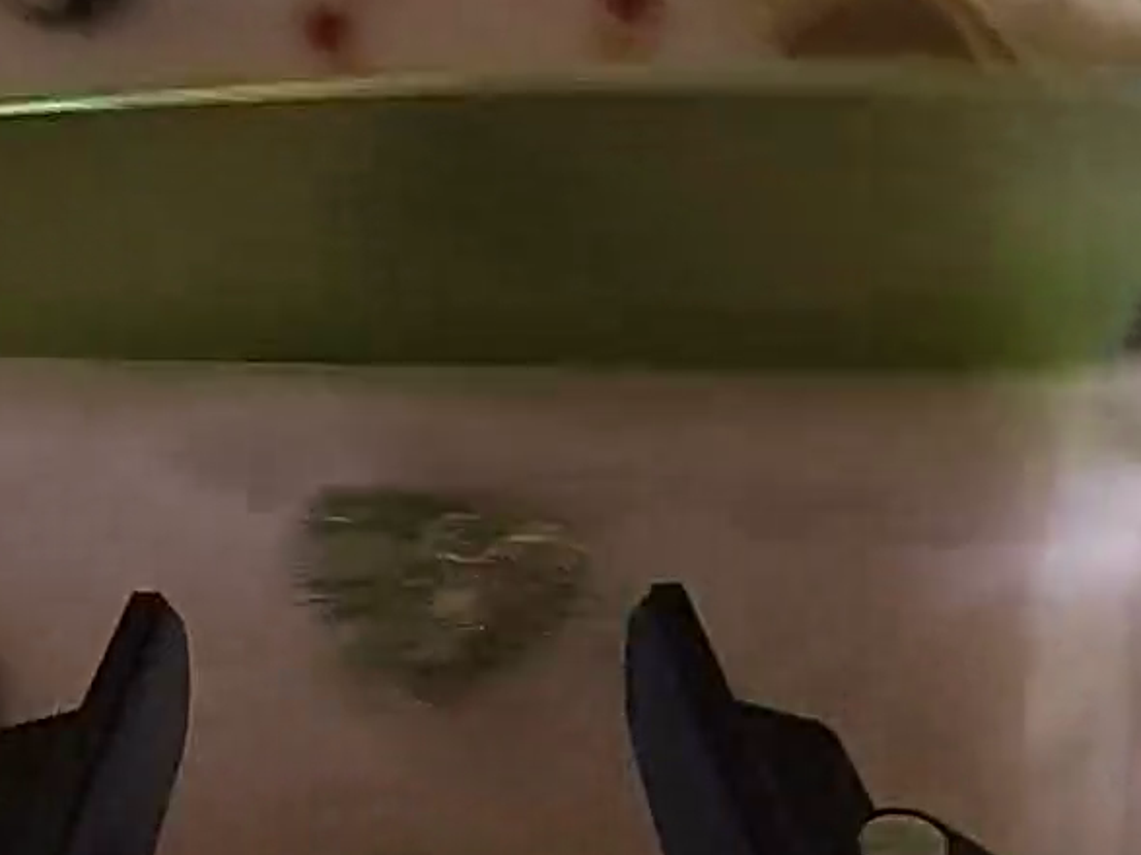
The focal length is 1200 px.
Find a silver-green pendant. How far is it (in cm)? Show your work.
Position in the image: (438, 591)
Edge pixels: (298, 563), (555, 627)
Size in pixels = √((555 − 298)² + (627 − 563)²) = 265 px
Real size ≈ 3.7 cm
Depth = focal length × real size ÷ size in pixels = 1200 × 3.7 ÷ 265 = 16.8 cm
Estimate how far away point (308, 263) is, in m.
0.144
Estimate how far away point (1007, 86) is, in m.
0.096
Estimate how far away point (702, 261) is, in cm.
13.4
